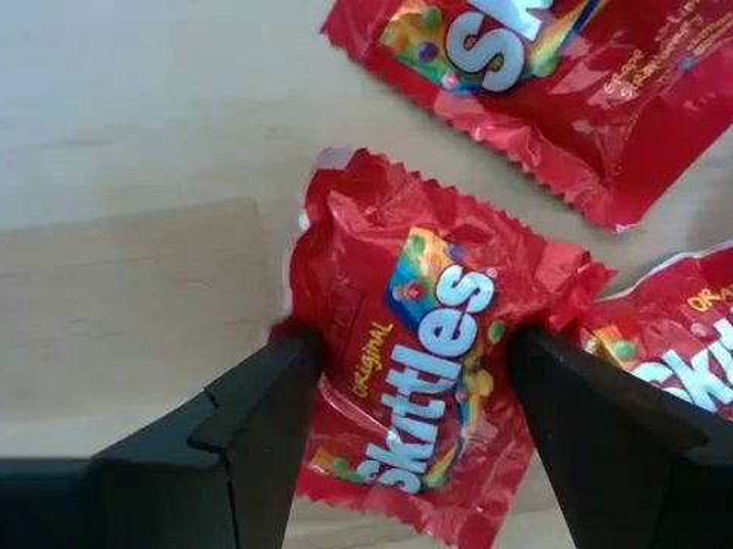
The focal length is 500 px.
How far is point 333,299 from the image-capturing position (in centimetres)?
9.7

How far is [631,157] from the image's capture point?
0.094 m

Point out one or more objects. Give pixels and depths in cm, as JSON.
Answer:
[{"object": "red packet", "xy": [406, 374], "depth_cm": 9.8}]

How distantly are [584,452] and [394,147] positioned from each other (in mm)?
64

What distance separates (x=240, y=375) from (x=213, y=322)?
1.23 inches

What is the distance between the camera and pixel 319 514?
12.6 centimetres

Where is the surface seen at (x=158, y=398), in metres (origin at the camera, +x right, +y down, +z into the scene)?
(-0.047, 0.028, 0.115)

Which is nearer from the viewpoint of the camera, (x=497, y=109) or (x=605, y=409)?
(x=605, y=409)

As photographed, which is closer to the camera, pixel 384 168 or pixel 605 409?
pixel 605 409

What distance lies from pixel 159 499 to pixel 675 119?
0.330 ft

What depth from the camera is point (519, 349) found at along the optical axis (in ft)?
0.327

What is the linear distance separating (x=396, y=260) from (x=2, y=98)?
7.9 cm

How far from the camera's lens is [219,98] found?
0.308 feet

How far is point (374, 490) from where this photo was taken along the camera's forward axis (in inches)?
4.50

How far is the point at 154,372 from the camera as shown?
11.2 cm

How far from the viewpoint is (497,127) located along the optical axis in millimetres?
94

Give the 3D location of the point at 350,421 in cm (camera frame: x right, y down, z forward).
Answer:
(-0.3, 3.1, 10.6)
